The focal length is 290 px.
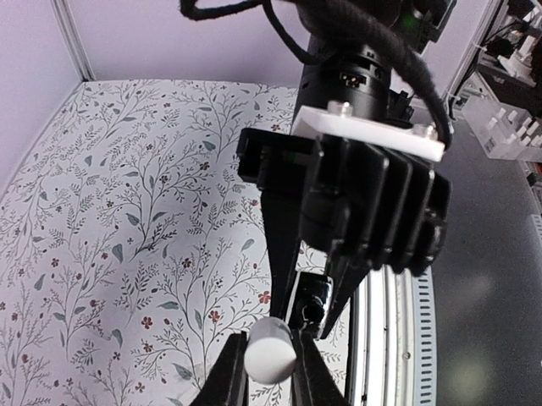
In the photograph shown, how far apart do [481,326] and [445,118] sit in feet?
1.55

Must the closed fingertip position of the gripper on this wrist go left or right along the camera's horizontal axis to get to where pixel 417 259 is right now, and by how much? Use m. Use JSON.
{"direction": "right", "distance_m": 0.032}

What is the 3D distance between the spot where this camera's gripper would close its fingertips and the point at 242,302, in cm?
29.7

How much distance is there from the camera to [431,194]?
64mm

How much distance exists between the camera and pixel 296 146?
13.2 cm

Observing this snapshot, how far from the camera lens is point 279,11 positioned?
529 mm

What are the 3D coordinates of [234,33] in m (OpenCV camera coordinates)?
(-0.079, -0.381, 0.586)

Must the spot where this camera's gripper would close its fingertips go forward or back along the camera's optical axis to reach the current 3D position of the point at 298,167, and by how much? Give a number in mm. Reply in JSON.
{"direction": "forward", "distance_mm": 39}

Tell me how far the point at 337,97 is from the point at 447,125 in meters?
0.08

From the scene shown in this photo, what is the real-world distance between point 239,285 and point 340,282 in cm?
27.5

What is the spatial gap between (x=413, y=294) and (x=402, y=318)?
4.3cm

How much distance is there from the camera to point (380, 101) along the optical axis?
0.488ft

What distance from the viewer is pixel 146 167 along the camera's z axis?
0.49 m

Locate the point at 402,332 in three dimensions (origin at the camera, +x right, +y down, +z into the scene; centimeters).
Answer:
(19.2, 19.1, 35.3)

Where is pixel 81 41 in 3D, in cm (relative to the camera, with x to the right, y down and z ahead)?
(-51.4, -43.5, 59.7)

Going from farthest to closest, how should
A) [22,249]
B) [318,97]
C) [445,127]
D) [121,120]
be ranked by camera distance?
[121,120]
[22,249]
[318,97]
[445,127]

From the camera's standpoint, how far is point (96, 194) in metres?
0.46

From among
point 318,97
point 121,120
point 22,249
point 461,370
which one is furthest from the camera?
point 121,120

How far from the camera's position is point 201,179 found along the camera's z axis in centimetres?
48.3

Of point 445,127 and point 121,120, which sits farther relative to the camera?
point 121,120

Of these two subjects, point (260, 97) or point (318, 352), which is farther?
point (260, 97)

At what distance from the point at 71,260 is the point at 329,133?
0.47 meters

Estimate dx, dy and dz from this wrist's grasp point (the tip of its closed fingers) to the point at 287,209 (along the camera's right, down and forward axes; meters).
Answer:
(0.008, -0.047, 0.039)

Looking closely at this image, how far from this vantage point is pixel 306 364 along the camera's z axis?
70 millimetres

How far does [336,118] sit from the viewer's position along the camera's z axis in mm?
70

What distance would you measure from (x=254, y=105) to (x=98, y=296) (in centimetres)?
47.2

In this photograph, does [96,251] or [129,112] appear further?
[129,112]
